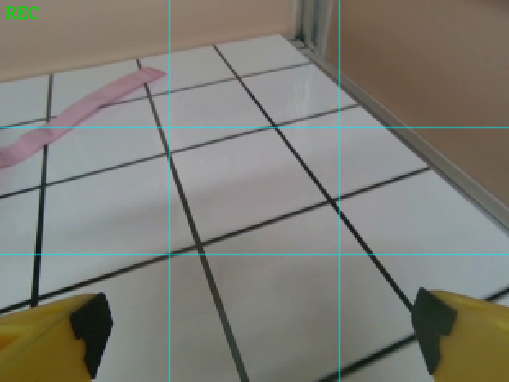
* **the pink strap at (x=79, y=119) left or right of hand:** Left.
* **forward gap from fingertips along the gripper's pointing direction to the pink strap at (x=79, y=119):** 23 centimeters.
